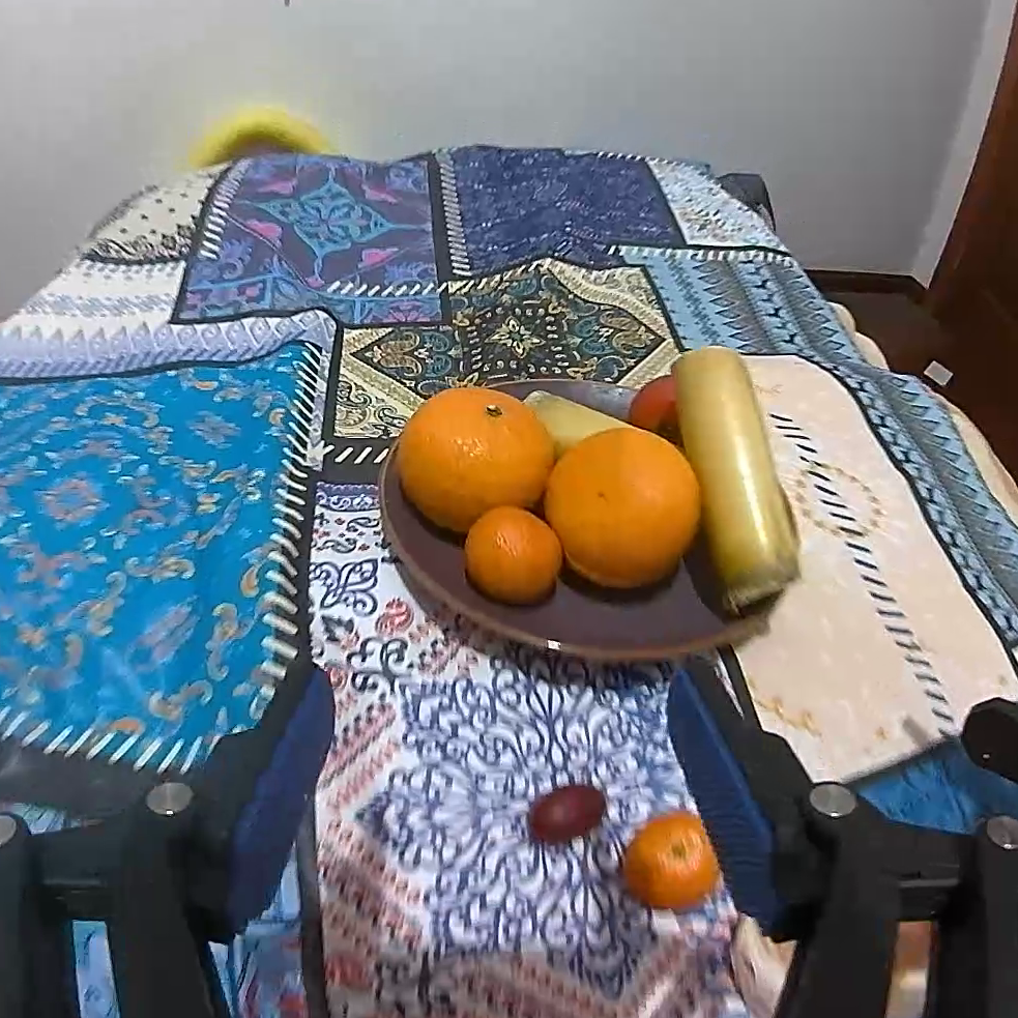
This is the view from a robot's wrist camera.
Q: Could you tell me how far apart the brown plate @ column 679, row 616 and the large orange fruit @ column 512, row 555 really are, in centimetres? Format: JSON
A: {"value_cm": 7.4}
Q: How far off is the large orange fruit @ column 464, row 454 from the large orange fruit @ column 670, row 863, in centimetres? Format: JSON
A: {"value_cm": 16.8}
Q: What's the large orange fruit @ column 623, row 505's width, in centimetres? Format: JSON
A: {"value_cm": 5.8}
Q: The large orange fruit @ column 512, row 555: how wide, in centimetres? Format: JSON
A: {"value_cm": 3.6}
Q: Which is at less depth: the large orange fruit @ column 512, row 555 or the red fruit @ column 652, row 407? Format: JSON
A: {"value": "large orange fruit"}
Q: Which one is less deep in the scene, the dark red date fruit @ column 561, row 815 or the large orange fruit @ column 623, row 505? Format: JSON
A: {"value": "dark red date fruit"}
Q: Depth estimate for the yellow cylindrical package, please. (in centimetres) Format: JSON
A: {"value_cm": 23.0}
